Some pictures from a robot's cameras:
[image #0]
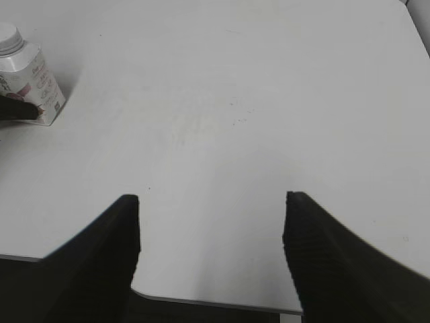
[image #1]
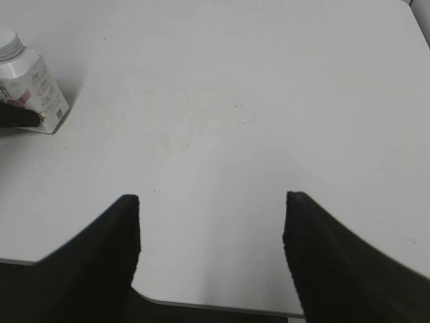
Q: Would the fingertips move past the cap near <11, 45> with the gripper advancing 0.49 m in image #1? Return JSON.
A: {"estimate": true}
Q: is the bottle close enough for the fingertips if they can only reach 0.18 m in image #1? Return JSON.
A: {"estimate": false}
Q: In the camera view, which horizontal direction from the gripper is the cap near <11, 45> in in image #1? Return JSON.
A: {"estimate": "left"}
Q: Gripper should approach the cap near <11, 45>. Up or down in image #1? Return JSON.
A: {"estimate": "up"}
